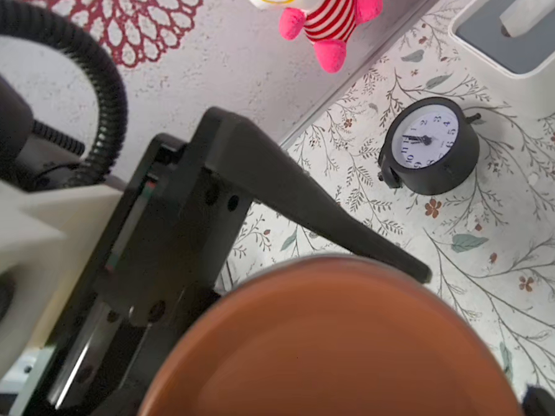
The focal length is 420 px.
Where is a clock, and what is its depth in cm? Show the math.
Pixel: (430, 148)
Endpoints: (386, 135), (478, 156)
Size in pixels = √((478 − 386)² + (156 − 135)²) = 94 px
Physical size ≈ 9.4 cm
Distance from the camera = focal length × physical size ÷ size in pixels = 420 × 9.4 ÷ 94 = 42.0 cm
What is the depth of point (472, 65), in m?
0.429
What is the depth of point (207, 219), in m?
0.143
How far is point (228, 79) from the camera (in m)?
0.612
